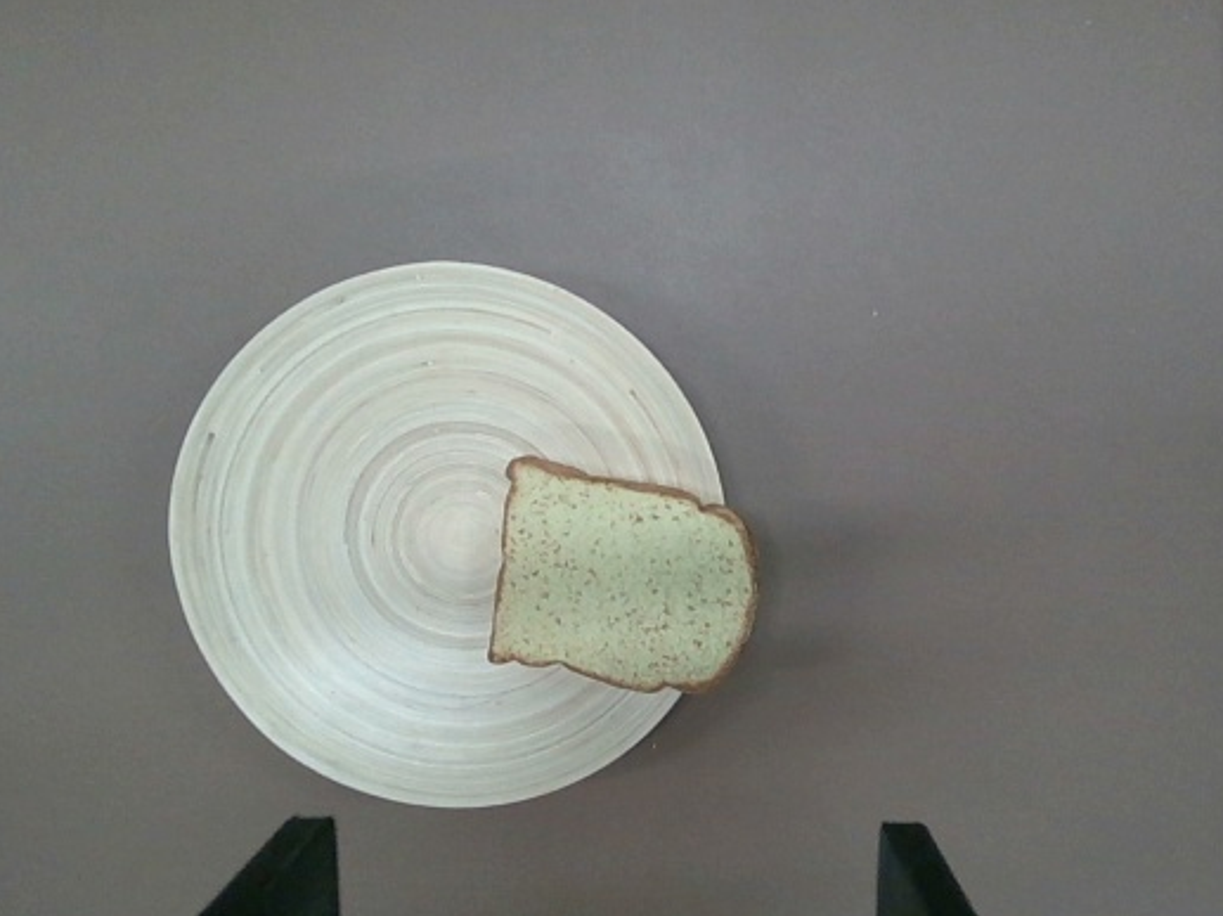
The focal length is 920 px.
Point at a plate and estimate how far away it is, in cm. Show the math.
Position in the image: (348, 446)
Opposite edges: (375, 795), (500, 270)
Span in the image = sqrt((500 - 375)**2 + (795 - 270)**2) = 540 px
Physical span ~ 30.2 cm
Depth = focal length * physical span / span in the image = 920 * 30.2 / 540 = 51.5 cm
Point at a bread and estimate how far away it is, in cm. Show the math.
Position in the image: (628, 578)
Opposite edges: (502, 557), (754, 607)
Span in the image = sqrt((754 - 502)**2 + (607 - 557)**2) = 257 px
Physical span ~ 14.1 cm
Depth = focal length * physical span / span in the image = 920 * 14.1 / 257 = 50.5 cm
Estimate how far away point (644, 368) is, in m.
0.485
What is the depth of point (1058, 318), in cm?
51.3
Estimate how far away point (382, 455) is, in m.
0.509
